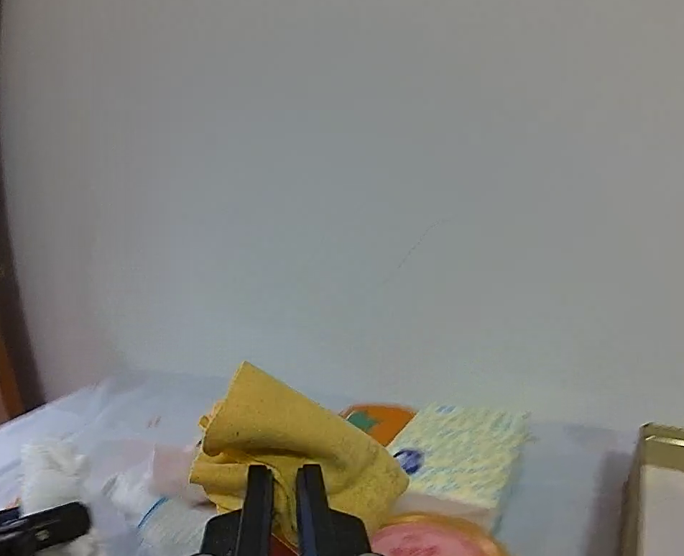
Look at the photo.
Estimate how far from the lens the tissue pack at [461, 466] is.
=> 24.7cm
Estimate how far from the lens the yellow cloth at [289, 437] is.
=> 11.3cm
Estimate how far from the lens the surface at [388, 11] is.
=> 36.0cm
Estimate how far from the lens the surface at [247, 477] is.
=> 10.8cm
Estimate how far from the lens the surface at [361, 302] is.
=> 44.6cm
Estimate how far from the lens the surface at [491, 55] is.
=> 33.5cm
